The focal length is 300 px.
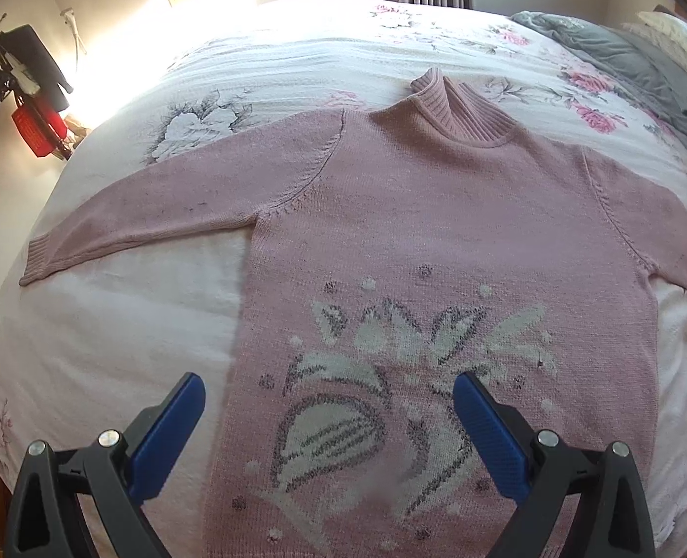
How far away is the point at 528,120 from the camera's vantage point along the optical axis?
0.332 m

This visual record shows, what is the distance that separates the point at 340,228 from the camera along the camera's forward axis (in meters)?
0.284

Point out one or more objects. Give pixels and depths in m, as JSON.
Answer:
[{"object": "pink knitted sweater", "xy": [427, 226], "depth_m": 0.282}]

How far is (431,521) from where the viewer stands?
170 millimetres

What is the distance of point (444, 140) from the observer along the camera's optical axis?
12.34 inches

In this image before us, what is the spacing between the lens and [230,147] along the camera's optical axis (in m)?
0.331

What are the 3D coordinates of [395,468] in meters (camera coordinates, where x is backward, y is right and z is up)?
(-0.192, 0.041, -0.140)

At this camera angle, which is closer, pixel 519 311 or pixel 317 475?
pixel 317 475

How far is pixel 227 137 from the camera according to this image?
0.339m

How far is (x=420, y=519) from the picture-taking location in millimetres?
172

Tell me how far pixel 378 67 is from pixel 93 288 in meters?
0.523

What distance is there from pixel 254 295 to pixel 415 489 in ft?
0.673

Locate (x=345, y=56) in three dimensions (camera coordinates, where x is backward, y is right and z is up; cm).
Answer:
(-43.0, 0.9, 39.4)

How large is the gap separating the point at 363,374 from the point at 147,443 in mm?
178

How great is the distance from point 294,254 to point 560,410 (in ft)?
0.897

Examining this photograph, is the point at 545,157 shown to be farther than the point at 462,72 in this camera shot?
No

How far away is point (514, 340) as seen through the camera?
0.722 ft

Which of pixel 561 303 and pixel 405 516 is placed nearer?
pixel 405 516
